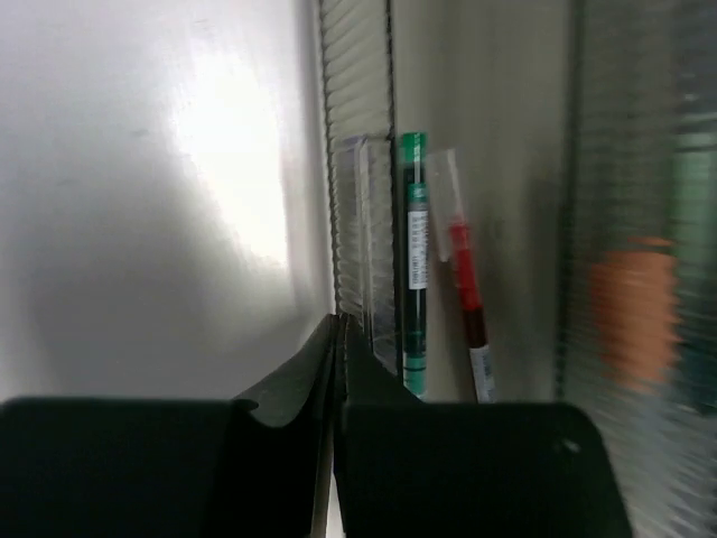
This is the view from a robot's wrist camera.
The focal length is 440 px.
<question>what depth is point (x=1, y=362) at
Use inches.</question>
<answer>roughly 5.3in</answer>
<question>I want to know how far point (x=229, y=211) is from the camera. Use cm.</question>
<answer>roughly 15.6cm</answer>
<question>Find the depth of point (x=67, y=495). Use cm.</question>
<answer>roughly 3.0cm</answer>
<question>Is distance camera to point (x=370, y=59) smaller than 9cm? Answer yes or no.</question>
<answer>no</answer>
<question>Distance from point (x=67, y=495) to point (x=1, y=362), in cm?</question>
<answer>roughly 14.0cm</answer>
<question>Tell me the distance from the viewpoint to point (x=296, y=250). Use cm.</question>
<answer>roughly 16.8cm</answer>
